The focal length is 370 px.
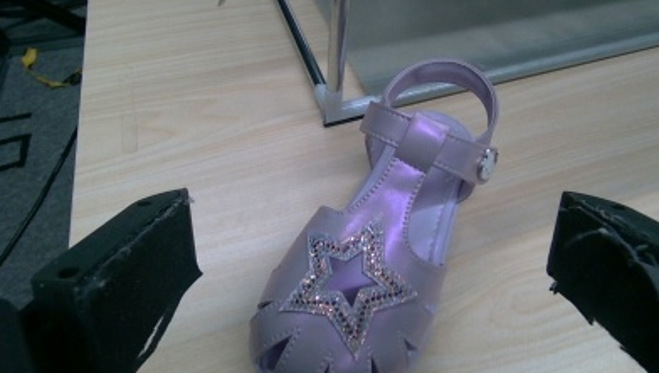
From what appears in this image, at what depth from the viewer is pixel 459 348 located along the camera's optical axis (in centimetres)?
16.8

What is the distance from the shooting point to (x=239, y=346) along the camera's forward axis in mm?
168

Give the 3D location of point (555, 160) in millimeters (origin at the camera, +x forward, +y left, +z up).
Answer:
(229, -145, 17)

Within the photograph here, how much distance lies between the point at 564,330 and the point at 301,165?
163mm

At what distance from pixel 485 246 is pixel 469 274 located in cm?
2.0

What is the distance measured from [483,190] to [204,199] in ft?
0.54

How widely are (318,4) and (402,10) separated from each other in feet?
0.24

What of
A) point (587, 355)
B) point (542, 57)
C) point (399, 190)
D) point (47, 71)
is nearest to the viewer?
point (399, 190)

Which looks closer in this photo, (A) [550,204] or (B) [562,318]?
(B) [562,318]

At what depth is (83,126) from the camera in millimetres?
241

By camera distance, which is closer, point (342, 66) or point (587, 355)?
point (587, 355)

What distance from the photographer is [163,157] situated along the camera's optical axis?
0.23 metres

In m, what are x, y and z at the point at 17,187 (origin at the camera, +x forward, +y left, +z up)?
(1.036, 0.874, -0.002)

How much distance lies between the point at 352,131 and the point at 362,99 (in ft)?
0.07

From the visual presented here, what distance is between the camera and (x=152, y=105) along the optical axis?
25.2cm

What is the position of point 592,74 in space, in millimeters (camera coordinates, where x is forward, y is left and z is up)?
(275, -204, 87)

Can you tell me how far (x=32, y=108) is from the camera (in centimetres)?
119.5

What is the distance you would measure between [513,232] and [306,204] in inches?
4.61

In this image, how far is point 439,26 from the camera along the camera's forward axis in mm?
301

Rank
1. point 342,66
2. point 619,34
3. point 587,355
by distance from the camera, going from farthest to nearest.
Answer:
point 619,34
point 342,66
point 587,355

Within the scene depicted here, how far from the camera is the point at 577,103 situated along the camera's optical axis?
0.26 metres

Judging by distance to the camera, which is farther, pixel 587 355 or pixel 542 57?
pixel 542 57

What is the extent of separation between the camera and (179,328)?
0.17 metres
